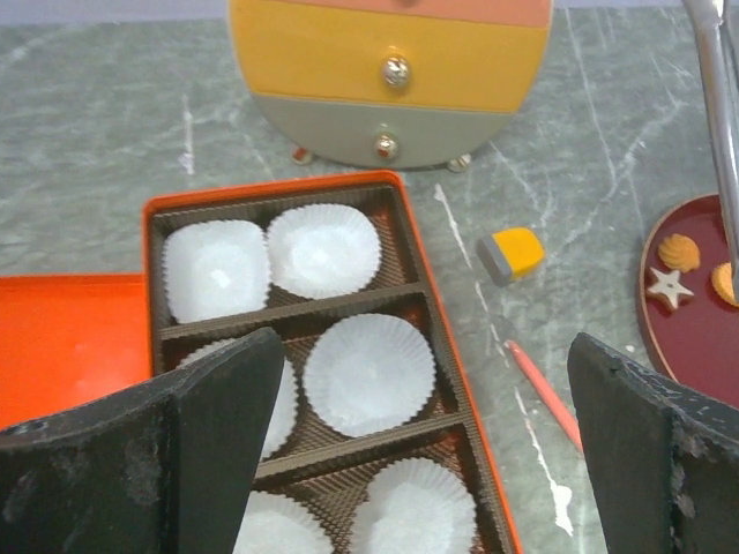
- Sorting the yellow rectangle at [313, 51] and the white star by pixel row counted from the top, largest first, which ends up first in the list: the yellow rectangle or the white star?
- the white star
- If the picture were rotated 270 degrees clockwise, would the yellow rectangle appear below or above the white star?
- below
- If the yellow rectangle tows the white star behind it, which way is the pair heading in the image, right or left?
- left
